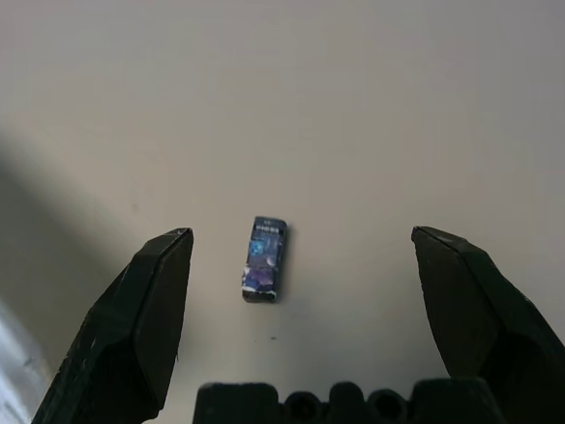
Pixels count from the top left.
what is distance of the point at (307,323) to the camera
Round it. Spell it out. seven inches
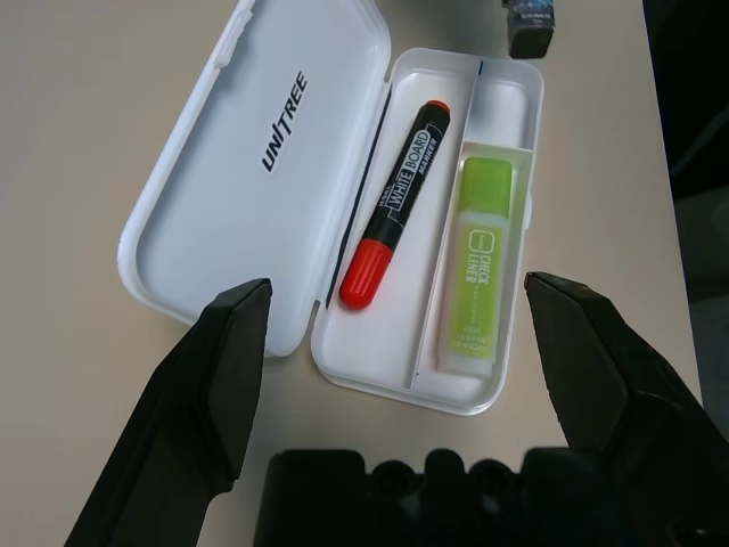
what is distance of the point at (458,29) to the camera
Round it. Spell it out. eleven inches
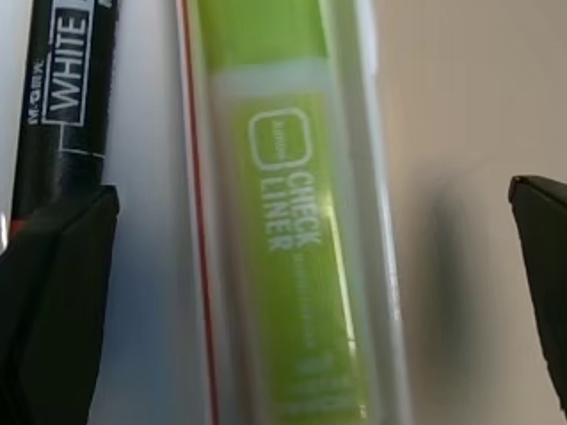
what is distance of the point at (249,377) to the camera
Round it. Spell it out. five inches
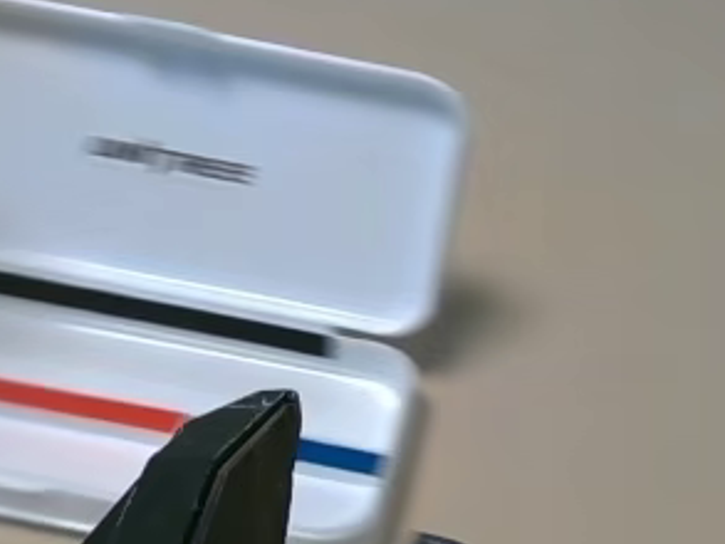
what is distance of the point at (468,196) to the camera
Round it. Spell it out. seventeen inches
